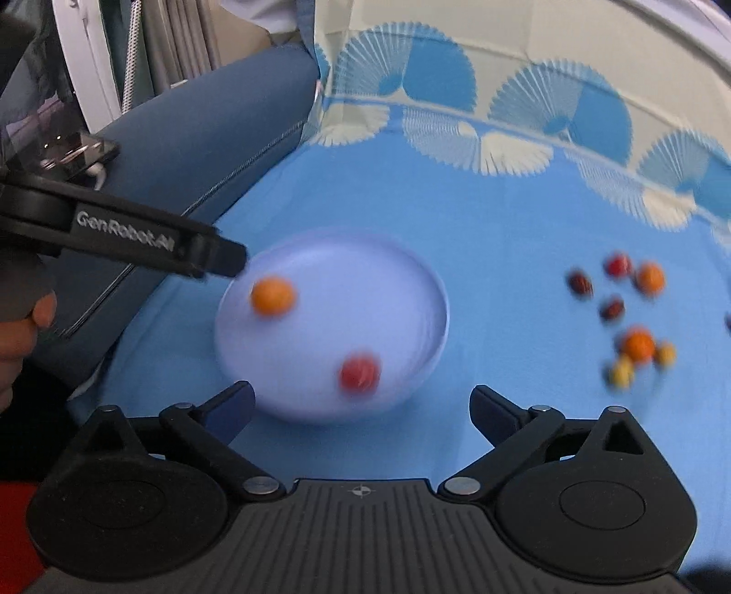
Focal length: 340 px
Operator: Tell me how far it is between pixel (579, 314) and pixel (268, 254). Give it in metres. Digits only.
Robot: 0.316
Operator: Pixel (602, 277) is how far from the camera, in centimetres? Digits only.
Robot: 32.0
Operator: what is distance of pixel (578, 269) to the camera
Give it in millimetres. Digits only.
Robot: 329
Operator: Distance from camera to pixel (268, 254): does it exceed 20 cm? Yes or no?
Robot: Yes.
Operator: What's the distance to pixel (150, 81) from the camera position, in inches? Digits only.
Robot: 23.5
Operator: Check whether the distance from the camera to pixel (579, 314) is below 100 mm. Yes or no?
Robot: No.
